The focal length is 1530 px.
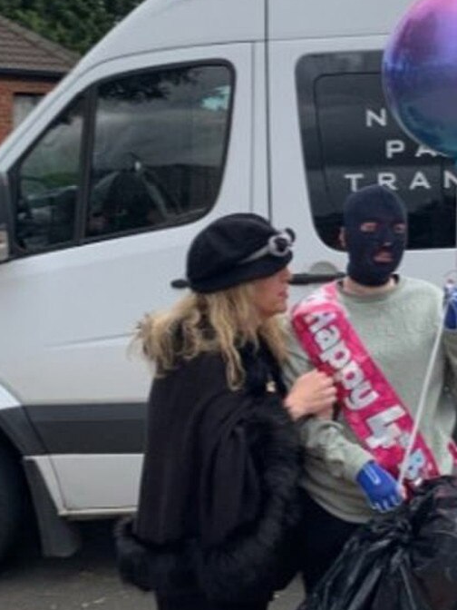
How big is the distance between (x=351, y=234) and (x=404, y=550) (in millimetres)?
807

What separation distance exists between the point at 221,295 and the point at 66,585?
3606 millimetres

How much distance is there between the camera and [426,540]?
349 cm

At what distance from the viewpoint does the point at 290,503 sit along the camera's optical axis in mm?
3653

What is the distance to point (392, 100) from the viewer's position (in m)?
4.18

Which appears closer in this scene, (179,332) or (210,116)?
(179,332)

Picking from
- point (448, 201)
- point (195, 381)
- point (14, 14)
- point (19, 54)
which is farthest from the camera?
point (14, 14)

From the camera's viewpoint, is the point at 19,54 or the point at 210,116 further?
the point at 19,54

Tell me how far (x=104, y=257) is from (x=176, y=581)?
122 inches

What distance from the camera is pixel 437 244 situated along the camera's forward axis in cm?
647

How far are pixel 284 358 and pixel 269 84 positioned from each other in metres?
2.94

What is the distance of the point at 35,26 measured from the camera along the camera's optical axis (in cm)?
3346

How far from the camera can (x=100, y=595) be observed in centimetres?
682

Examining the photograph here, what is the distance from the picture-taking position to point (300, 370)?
386cm

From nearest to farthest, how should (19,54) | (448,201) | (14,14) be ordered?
(448,201) < (19,54) < (14,14)

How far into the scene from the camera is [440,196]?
6.48m

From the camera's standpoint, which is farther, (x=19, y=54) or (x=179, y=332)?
(x=19, y=54)

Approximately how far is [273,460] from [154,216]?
3141 millimetres

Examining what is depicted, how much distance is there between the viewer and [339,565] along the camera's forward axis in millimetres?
3634

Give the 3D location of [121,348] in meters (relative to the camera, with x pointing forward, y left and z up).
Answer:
(6.62, 0.46, -0.19)

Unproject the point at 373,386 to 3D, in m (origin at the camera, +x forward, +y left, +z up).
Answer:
(3.81, -0.36, -0.20)

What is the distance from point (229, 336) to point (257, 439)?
0.26 meters

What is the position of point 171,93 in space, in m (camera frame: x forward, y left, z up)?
(6.70, 0.25, 0.92)
